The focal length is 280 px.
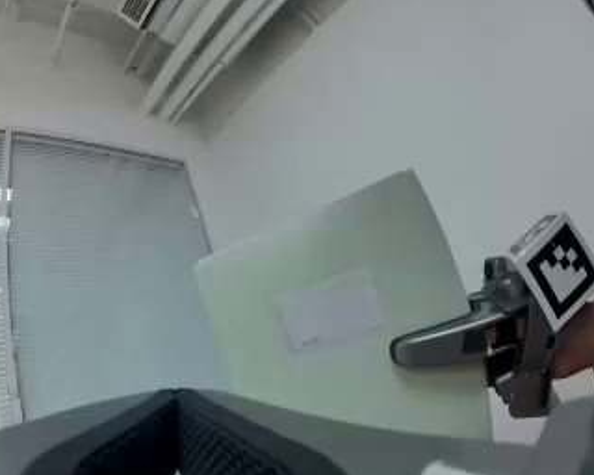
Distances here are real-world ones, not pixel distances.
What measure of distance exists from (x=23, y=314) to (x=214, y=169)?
1.550 metres

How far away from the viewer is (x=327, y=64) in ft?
5.304

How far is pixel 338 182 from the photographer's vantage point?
148.4 cm

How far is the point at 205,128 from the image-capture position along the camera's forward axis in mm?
2064

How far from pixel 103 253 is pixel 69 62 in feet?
4.679

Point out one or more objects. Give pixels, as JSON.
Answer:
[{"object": "board", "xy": [333, 325]}]

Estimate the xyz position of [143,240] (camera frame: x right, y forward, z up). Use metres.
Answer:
(-0.730, 1.217, -0.006)

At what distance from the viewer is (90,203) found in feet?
3.440

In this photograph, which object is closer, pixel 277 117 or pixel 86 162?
pixel 86 162

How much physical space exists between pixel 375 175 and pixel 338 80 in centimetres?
61.4

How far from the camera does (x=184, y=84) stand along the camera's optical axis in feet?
5.320

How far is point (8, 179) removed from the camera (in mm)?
739

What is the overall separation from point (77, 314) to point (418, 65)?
1.917 metres

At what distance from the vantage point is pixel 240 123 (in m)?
1.891

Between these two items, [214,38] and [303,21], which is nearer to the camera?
[214,38]

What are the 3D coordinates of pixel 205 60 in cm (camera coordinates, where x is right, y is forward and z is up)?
(-49.0, 155.5, 112.8)

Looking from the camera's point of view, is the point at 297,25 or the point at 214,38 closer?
the point at 214,38

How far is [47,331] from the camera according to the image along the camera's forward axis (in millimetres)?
690
